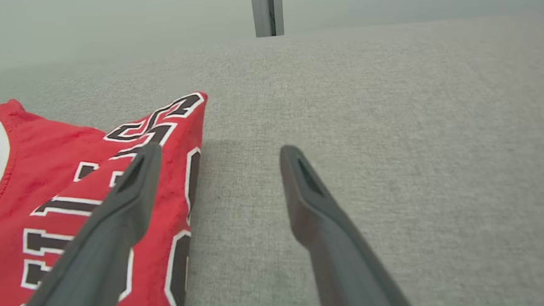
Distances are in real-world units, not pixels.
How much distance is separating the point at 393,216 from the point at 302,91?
132mm

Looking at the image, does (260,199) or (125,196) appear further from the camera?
(260,199)

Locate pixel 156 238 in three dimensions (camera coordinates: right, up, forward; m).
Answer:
(-0.054, -0.040, 0.138)

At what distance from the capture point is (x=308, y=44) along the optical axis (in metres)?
0.349

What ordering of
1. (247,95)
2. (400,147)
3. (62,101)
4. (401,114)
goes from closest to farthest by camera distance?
(400,147) → (401,114) → (247,95) → (62,101)

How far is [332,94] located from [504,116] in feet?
0.373

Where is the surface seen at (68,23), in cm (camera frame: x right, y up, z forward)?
(-50.8, 32.6, 67.3)

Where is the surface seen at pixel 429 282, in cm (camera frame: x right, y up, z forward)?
(6.9, -5.7, 14.7)

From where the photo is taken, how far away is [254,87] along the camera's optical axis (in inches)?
10.90

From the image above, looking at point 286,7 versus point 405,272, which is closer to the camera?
point 405,272

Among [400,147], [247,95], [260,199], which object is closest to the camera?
[260,199]

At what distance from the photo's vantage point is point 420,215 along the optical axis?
171 mm

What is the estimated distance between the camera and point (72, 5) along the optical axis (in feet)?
2.113

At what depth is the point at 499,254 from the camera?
0.508 feet

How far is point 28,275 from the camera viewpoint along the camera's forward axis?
0.430ft

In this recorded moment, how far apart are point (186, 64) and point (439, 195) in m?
0.275

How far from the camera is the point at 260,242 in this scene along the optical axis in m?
0.164

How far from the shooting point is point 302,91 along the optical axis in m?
0.266

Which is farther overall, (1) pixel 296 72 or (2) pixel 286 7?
(2) pixel 286 7

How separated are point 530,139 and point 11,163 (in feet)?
1.097

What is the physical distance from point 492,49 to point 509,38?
3.8 centimetres

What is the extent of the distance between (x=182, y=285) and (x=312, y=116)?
15.0 centimetres

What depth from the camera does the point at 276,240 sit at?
0.165m
